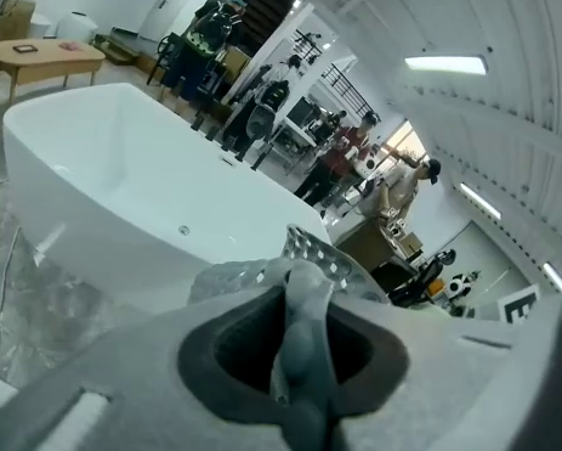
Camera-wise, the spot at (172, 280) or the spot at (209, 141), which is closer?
The spot at (172, 280)

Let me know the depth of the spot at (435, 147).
3.23 metres

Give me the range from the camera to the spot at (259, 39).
2.78 metres

